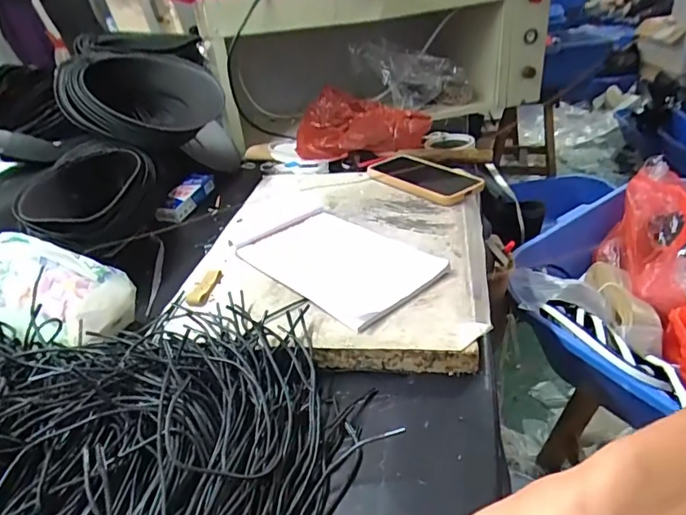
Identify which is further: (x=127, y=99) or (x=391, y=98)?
(x=391, y=98)

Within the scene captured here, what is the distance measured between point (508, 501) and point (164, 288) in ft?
1.538

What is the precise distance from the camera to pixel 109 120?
74.4cm

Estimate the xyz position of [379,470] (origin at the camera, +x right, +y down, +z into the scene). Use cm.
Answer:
(2.5, 14.7, 34.4)

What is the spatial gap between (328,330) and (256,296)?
105 millimetres

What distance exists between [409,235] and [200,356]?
0.289 meters

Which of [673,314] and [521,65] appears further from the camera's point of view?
[521,65]

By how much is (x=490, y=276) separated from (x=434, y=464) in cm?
35.0

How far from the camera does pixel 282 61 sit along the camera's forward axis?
107.2cm

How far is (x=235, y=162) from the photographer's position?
94.7cm

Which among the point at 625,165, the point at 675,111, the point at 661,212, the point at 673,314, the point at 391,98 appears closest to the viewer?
the point at 673,314

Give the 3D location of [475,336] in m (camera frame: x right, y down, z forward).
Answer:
(0.111, 0.067, 0.418)

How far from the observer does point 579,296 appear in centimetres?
64.1

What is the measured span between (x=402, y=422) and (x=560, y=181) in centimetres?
179.0

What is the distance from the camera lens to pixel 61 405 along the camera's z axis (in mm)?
345

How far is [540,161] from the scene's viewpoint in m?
2.214

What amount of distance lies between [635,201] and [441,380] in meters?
0.587

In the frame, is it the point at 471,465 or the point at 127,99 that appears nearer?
the point at 471,465

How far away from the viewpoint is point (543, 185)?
74.72 inches

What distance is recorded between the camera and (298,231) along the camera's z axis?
0.600 m

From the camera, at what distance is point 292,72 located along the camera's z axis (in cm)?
107.5

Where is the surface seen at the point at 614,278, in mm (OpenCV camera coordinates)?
(395, 30, 727)

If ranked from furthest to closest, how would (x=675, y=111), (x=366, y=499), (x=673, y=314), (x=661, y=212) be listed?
(x=675, y=111), (x=661, y=212), (x=673, y=314), (x=366, y=499)
